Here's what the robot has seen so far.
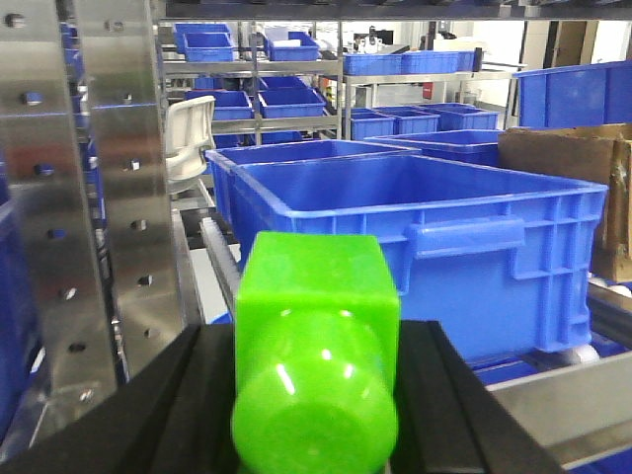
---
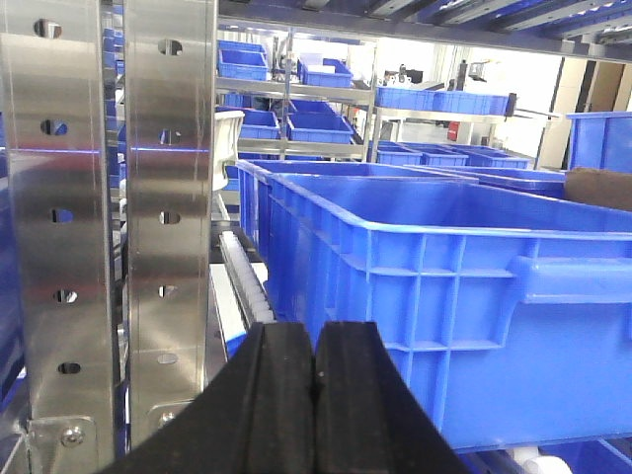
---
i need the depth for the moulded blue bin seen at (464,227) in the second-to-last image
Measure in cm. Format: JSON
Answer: {"result_cm": 40.1}
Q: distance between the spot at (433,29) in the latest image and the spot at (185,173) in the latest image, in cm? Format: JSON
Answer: {"result_cm": 91.6}
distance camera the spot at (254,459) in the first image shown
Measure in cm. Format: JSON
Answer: {"result_cm": 8.0}
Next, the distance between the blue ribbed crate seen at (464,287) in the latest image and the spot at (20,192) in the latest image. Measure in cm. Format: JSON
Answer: {"result_cm": 26.2}
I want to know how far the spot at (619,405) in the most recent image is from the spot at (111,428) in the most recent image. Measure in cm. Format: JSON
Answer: {"result_cm": 35.4}
